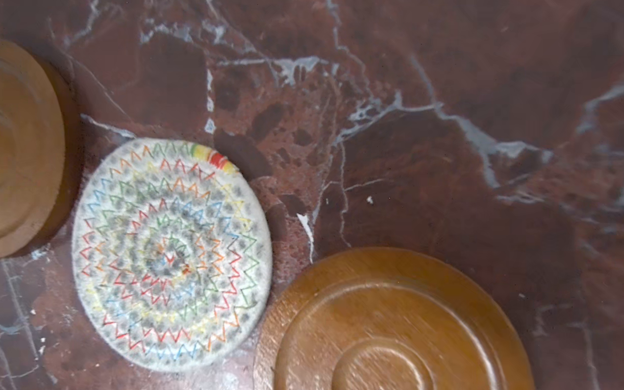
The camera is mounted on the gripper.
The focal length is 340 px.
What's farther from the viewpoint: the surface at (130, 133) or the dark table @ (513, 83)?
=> The surface at (130, 133)
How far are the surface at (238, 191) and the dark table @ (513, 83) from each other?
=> Around 11.8 cm
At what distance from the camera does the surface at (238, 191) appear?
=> Around 15.4 cm
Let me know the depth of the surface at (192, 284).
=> Around 15.6 cm
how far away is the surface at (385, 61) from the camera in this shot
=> Around 15.1 cm
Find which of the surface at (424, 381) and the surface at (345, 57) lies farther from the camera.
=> The surface at (345, 57)
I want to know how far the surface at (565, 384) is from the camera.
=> Around 12.9 cm
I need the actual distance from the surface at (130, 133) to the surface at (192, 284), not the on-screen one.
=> Around 7.9 cm
